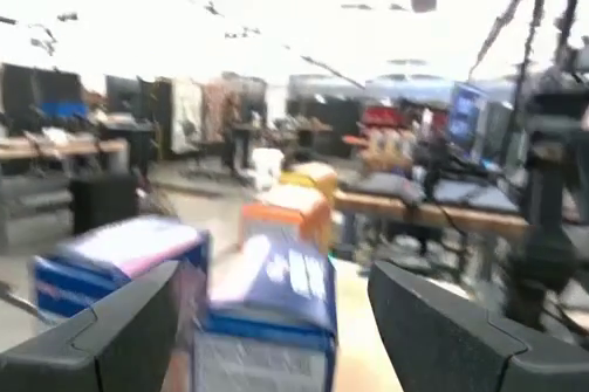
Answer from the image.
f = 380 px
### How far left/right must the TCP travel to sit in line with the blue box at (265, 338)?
left 0.5 centimeters

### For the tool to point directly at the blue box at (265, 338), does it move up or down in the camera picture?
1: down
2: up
1: down

